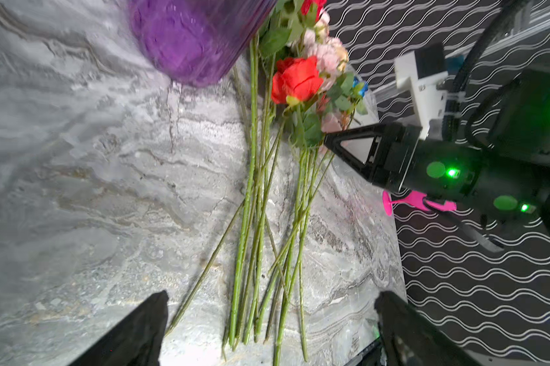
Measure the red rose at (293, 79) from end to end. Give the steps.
Real size ≈ 6.6 cm
Edges: (272, 81), (320, 78)
Size in the image = √((320 − 272)² + (81 − 78)²) = 48 px
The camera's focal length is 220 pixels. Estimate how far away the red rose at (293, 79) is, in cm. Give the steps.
Distance = focal length × real size / size in the image = 220 × 6.6 / 48 = 30.2 cm
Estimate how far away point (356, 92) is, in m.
0.32
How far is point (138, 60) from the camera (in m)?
0.22
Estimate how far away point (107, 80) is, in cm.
19.3
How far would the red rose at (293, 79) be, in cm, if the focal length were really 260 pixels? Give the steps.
Distance = focal length × real size / size in the image = 260 × 6.6 / 48 = 35.8 cm
